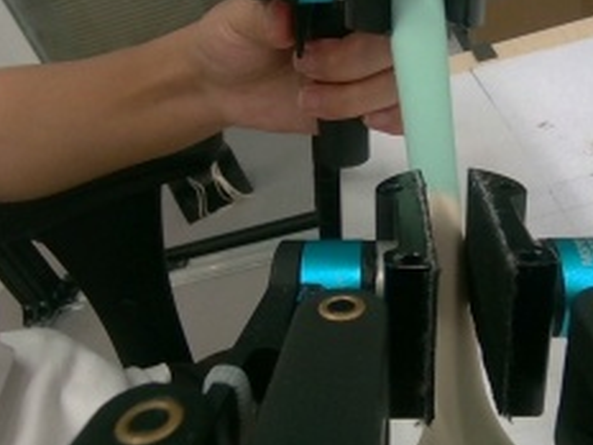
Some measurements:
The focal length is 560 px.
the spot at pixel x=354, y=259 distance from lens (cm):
8.6
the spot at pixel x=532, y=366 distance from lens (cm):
7.5
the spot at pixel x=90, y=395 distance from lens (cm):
32.4
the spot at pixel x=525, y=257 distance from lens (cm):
7.3
